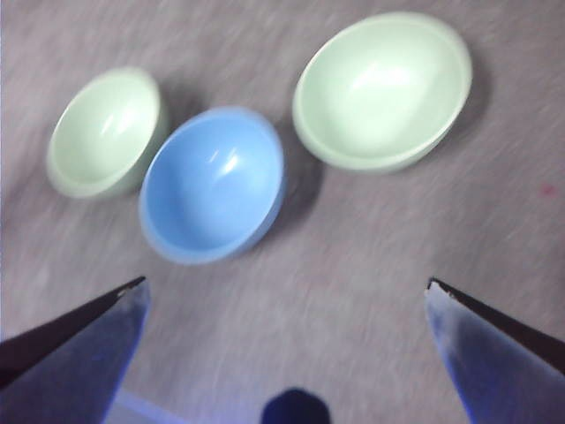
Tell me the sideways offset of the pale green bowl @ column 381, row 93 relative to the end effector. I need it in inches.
Right: 3.5in.
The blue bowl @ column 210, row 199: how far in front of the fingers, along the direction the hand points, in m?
Approximately 0.264m.
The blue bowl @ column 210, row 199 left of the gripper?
Yep.
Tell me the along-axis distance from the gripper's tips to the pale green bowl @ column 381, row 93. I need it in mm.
Approximately 279mm.
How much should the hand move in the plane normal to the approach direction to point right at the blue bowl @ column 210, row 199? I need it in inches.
Left: 3.1in, down: 2.5in.
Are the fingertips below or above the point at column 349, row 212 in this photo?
Below.
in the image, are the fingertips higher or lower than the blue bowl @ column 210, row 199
Lower.
